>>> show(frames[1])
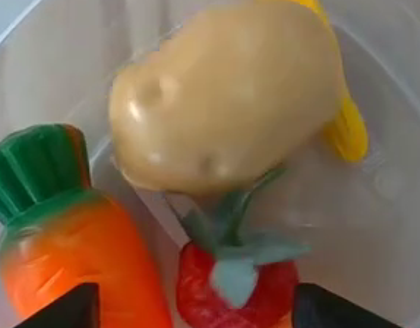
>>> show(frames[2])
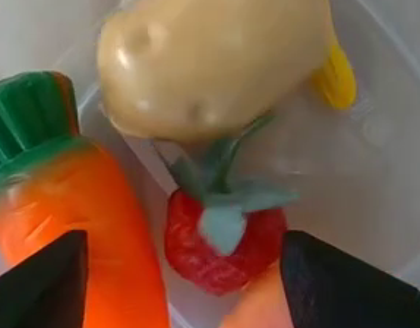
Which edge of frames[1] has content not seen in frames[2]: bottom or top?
top
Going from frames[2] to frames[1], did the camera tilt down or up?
up
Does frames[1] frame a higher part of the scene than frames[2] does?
yes
